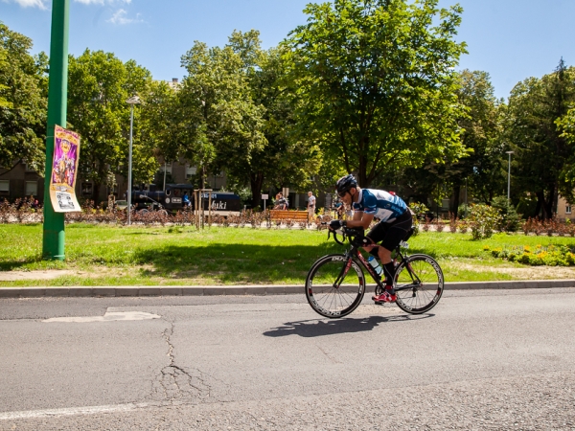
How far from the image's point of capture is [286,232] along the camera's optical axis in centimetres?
2043

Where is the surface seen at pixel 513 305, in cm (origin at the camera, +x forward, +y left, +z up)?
(791, -357, -141)

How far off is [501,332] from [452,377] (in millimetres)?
1997

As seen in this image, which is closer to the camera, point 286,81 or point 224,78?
point 286,81

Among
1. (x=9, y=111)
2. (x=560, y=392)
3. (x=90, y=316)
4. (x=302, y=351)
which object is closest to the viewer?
(x=560, y=392)

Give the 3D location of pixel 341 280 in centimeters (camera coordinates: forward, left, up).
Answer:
(644, -69, -83)

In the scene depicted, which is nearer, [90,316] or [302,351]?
[302,351]

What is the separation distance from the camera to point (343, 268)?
646 centimetres

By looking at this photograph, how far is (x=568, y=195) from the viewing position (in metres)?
46.8

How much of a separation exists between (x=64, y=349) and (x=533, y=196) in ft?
174

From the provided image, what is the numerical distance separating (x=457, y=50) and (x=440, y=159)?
10.5ft

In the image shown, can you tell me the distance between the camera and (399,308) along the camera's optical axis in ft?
24.0

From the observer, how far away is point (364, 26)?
44.5 feet

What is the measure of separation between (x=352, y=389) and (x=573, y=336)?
131 inches

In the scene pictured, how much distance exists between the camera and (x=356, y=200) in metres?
6.39

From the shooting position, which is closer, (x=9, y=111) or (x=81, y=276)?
(x=81, y=276)

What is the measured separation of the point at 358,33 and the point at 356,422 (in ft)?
37.9

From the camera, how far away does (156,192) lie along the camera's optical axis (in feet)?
185

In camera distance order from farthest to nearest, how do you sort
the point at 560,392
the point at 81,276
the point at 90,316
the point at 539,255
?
the point at 539,255, the point at 81,276, the point at 90,316, the point at 560,392

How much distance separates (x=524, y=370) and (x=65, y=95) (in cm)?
1014

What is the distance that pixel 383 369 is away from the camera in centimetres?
455

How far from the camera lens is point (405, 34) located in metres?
13.1

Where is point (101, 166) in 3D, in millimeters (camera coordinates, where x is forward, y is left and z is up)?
(48812, 17927, 4751)
